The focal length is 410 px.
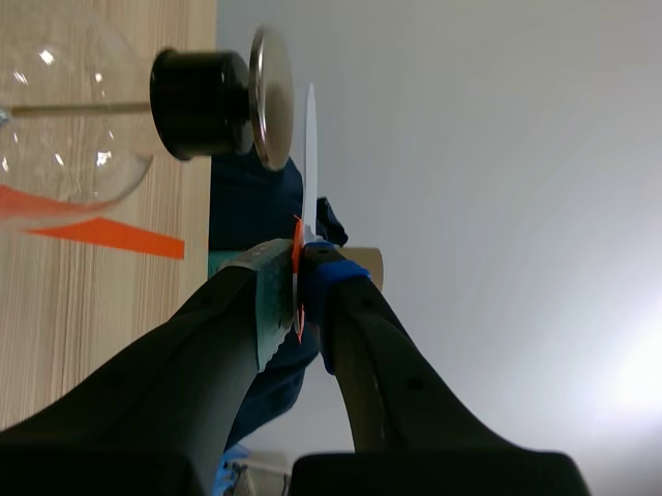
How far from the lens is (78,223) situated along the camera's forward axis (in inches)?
10.09

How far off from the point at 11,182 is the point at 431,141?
0.840m

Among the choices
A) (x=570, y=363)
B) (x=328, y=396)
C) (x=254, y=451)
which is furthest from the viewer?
(x=254, y=451)

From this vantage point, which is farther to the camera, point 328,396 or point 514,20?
point 328,396

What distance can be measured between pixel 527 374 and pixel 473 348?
0.251 metres

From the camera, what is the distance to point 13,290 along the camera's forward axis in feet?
0.686

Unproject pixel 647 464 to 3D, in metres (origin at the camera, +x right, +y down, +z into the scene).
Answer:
(1.345, 0.952, 1.734)

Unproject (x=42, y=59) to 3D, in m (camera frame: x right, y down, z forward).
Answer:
(-0.170, -0.108, 0.230)

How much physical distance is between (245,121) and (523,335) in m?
1.343

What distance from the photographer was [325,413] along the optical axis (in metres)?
1.626

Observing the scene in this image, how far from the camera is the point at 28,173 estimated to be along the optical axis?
0.210m

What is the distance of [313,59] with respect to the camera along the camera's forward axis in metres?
0.827

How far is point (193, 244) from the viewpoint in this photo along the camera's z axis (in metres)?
0.430

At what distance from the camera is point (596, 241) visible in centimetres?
105.4

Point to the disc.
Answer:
(311,155)

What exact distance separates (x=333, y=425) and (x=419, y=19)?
1.495 metres

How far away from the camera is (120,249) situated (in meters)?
0.302

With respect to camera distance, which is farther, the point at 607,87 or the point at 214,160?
the point at 607,87

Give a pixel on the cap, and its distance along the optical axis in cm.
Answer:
[271,98], 13.4 cm
